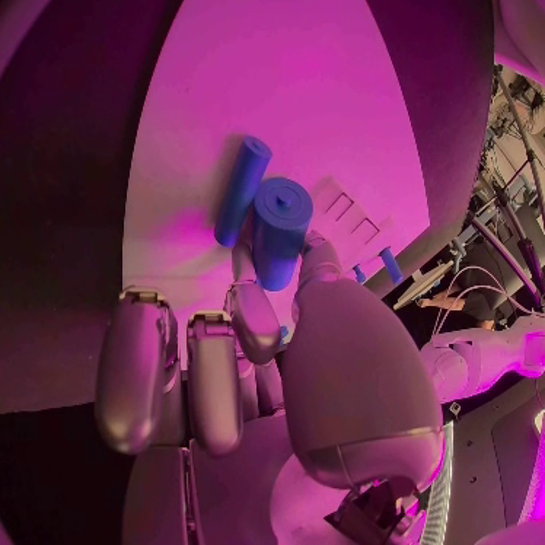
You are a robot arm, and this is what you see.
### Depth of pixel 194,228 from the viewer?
113 mm

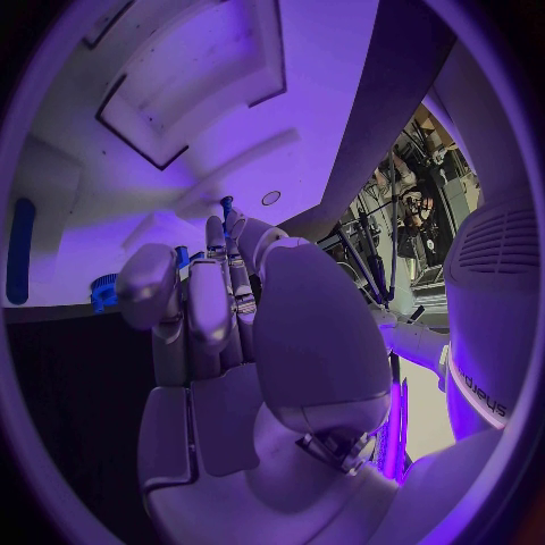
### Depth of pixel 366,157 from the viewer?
162 mm

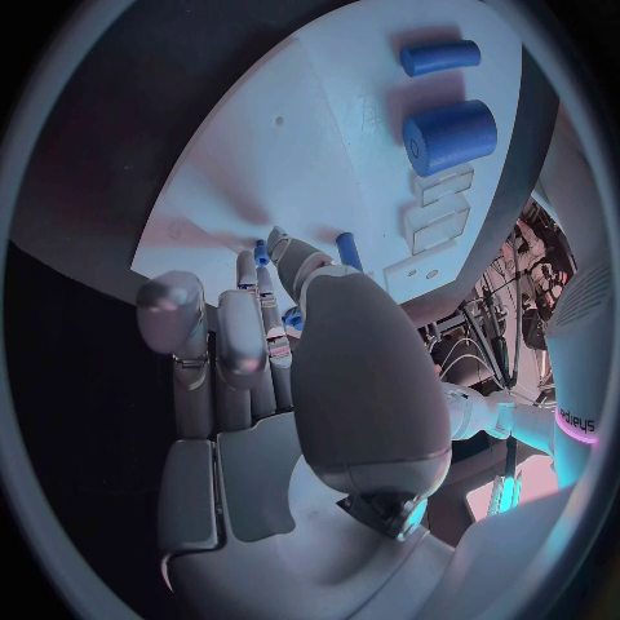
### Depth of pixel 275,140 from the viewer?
84 mm

